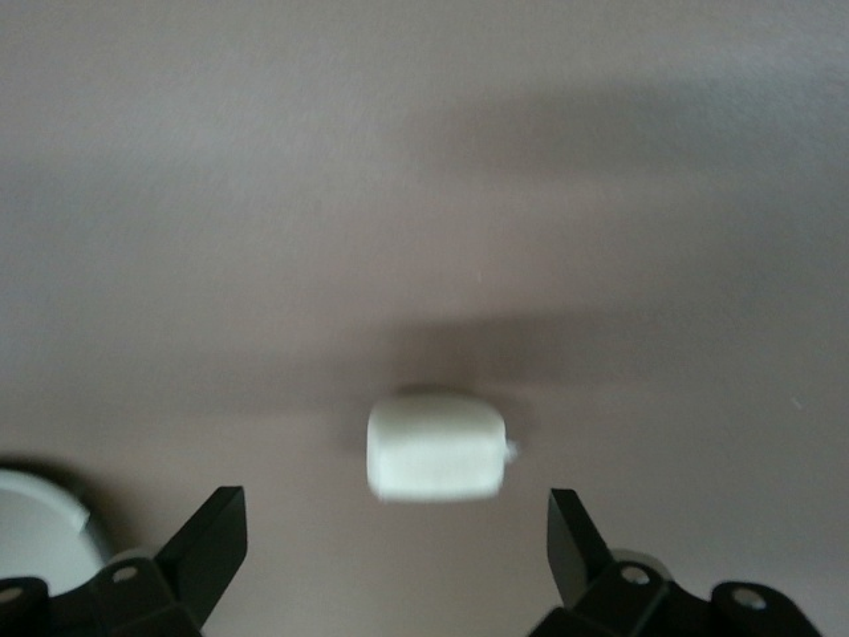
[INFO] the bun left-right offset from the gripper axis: 0.013 metres right
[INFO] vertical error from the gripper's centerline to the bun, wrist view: 0.004 metres up
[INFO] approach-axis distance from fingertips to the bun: 0.058 metres
